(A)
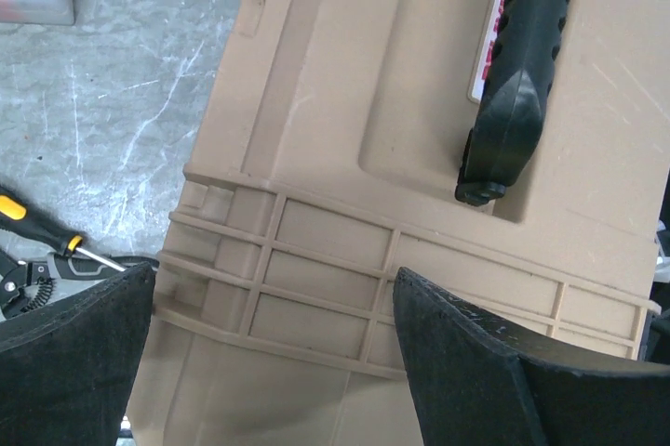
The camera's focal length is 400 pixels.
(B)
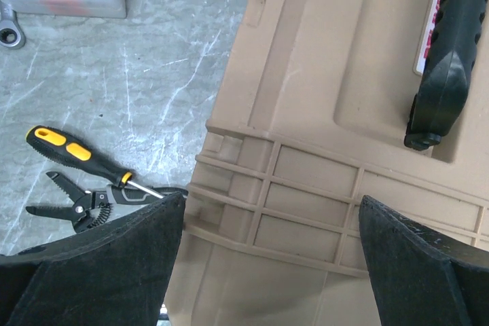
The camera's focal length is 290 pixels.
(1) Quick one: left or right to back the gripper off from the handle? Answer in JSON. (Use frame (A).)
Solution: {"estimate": "left"}
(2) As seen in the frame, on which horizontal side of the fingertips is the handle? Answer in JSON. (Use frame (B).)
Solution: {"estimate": "right"}
